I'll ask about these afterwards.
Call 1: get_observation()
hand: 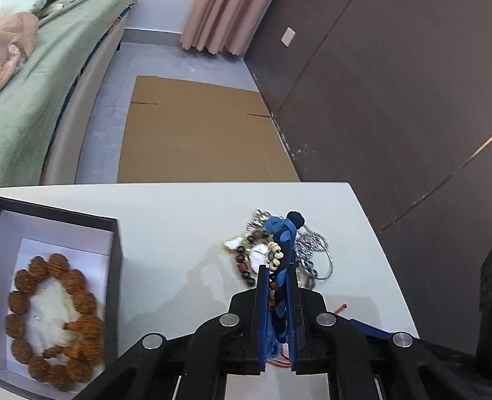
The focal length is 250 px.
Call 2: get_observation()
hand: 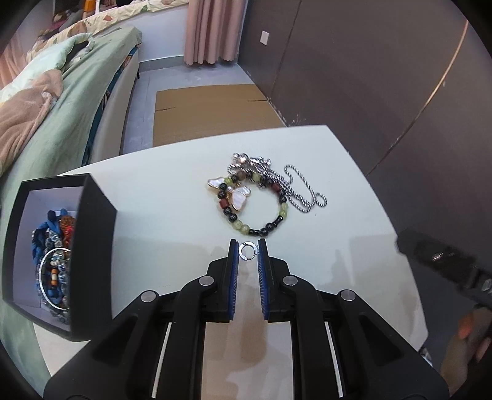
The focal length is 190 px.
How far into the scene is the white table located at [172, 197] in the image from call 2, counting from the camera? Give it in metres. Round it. 0.17 m or so.
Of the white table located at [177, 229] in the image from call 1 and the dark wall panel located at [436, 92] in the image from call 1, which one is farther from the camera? It's the dark wall panel.
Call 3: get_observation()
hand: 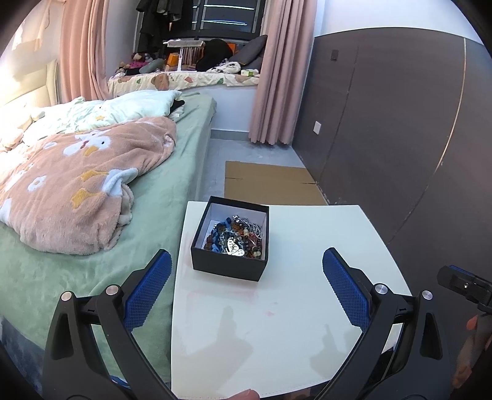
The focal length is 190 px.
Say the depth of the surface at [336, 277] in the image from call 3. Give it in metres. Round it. The camera is 0.09 m from the surface at [336, 277] in the image from call 3.
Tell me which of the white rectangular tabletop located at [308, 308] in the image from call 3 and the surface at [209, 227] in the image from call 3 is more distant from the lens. The more distant is the surface at [209, 227] in the image from call 3.
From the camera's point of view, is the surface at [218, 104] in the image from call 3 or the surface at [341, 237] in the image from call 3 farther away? I think the surface at [218, 104] in the image from call 3.
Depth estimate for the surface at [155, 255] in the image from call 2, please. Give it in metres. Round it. It's 0.14 m away.
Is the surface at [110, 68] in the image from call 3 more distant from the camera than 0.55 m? Yes.
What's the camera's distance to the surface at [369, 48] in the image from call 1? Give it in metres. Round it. That's 0.65 m.
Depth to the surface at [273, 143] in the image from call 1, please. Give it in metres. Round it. Close to 1.09 m.
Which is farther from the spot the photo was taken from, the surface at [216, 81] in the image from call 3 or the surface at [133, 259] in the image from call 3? Looks like the surface at [216, 81] in the image from call 3.
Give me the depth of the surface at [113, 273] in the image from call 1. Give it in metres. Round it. About 0.13 m.
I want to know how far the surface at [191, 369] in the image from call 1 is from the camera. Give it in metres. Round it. The camera is 0.06 m from the surface at [191, 369] in the image from call 1.
